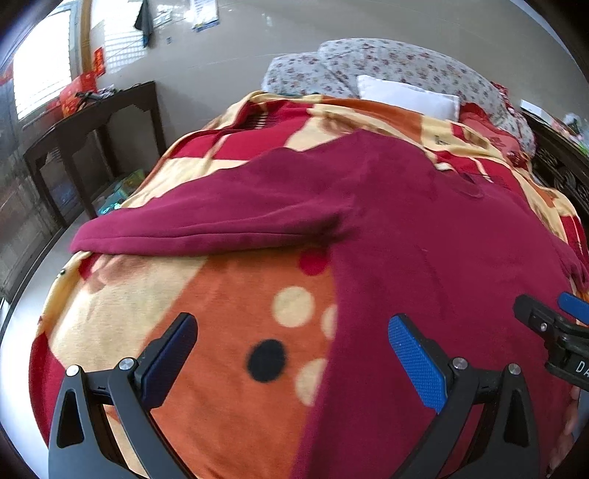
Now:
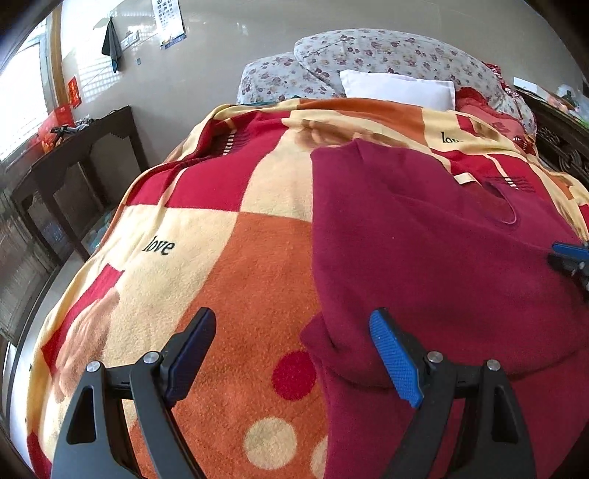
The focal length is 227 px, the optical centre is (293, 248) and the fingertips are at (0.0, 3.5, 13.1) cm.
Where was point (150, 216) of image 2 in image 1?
[197, 165]
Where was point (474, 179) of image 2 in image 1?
[453, 169]
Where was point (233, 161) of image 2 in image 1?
[268, 133]
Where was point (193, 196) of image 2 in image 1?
[237, 153]
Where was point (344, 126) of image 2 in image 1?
[356, 120]
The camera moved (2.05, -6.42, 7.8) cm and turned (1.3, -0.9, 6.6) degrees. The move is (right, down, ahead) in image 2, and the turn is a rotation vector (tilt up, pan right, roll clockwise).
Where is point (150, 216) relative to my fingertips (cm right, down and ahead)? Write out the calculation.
In image 1: (197, 165)
Lens distortion: too large to triangulate
Depth ≈ 24.6 cm
Right of the camera ≈ -18.1 cm
Down from the camera ≈ -4.1 cm
From the fingertips = (right, down, depth) - fingertips = (-18.1, -4.1, 24.6) - (0.0, 3.5, 13.1) = (-18.1, -7.6, 11.5) cm
Between the fingers? no
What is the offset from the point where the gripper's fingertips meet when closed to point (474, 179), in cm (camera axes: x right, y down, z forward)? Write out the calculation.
In image 1: (453, 169)
Lens distortion: too large to triangulate
Depth ≈ 19.9 cm
Right of the camera ≈ 21.9 cm
Down from the camera ≈ -8.3 cm
From the fingertips = (right, down, depth) - fingertips = (21.9, -8.3, 19.9) - (0.0, 3.5, 13.1) = (21.9, -11.8, 6.8) cm
Between the fingers? no
